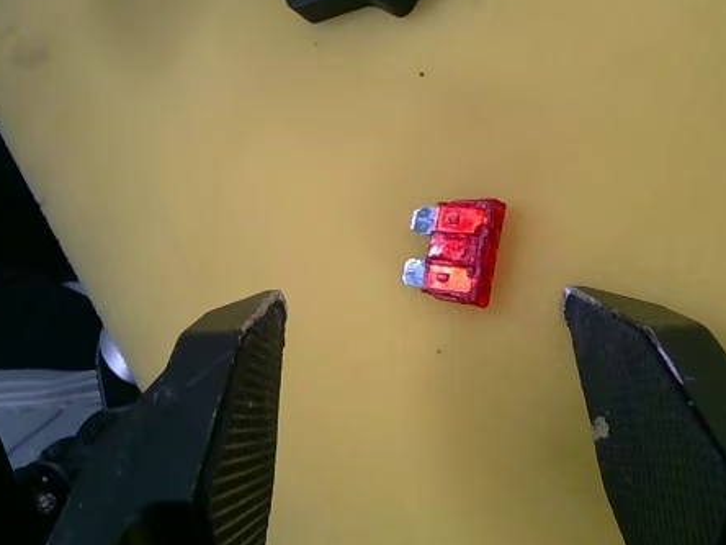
Out of the point at [82, 215] and the point at [669, 347], the one further from the camera is the point at [82, 215].
Out of the point at [478, 380] and the point at [671, 382], the one further from the camera is the point at [478, 380].
Out of the point at [425, 463] and the point at [64, 180], the one further from the camera is the point at [64, 180].
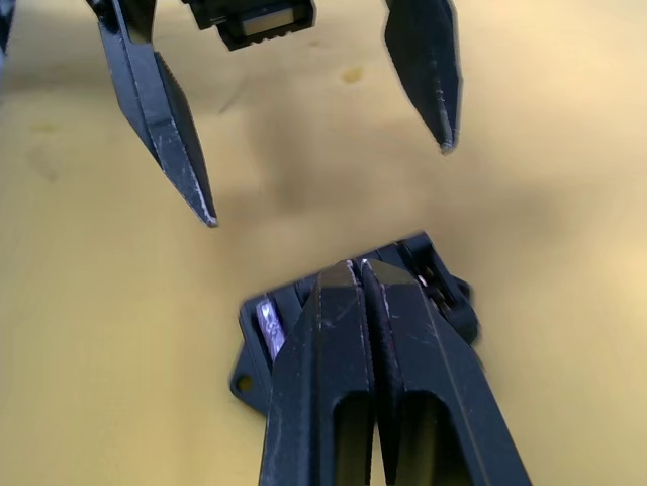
Out of the point at [272, 292] and the point at [300, 83], the one further from the camera is the point at [300, 83].
Out of the point at [295, 203] and the point at [463, 367], the one further from the camera is the point at [295, 203].
Out of the point at [208, 314] and the point at [359, 349], the one further from the camera is the point at [208, 314].
